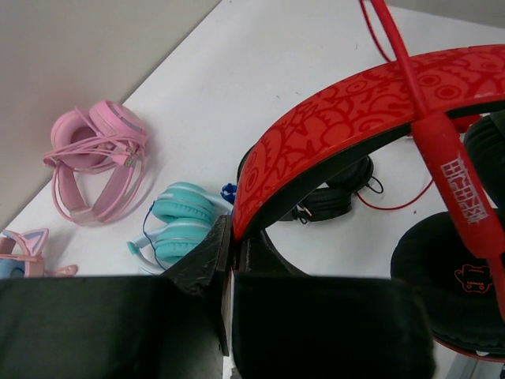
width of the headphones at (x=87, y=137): 16 cm
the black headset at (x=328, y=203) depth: 39 cm
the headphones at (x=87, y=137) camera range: 54 cm
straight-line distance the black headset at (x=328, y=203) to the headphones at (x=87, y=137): 43 cm
